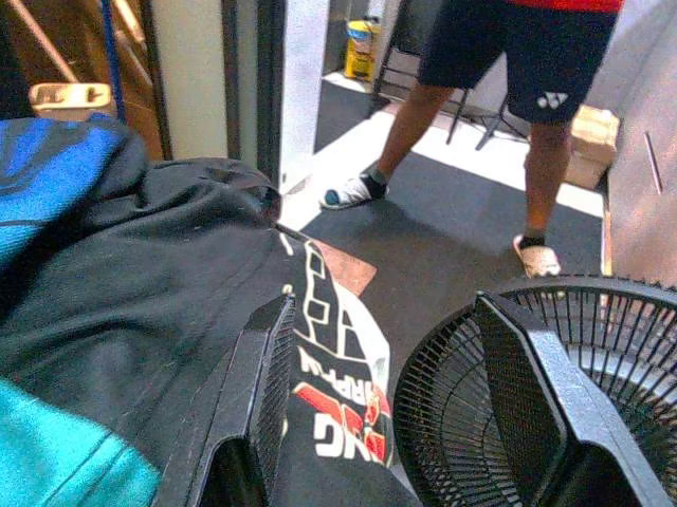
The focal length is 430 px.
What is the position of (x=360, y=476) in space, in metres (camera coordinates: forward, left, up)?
(0.205, -0.012, -0.110)

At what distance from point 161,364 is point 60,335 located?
30 mm

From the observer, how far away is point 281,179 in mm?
1168

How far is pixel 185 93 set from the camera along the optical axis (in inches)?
39.41

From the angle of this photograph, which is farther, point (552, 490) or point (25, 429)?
point (25, 429)

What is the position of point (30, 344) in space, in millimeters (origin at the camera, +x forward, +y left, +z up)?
(122, 88, -27)

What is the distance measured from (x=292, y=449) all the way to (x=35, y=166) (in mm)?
152

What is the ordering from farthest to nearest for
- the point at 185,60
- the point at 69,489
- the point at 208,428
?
1. the point at 185,60
2. the point at 69,489
3. the point at 208,428

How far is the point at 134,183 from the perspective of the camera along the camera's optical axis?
0.624 ft

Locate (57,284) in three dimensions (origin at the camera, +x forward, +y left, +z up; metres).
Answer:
(0.136, 0.089, -0.011)

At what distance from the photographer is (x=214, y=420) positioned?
0.071m

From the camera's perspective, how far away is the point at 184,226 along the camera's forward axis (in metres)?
0.184

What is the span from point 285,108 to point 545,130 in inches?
25.00

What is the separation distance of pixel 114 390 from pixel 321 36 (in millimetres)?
1119

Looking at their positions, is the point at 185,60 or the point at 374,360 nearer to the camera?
the point at 374,360

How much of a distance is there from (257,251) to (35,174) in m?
0.091

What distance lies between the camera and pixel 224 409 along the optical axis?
0.072m

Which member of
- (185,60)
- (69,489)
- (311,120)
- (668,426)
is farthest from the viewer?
(311,120)

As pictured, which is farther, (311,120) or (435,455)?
(311,120)

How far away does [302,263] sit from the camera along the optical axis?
0.301 m

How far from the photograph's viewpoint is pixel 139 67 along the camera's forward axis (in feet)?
3.513

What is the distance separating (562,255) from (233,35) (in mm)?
1059

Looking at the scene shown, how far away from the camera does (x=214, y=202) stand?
202 mm
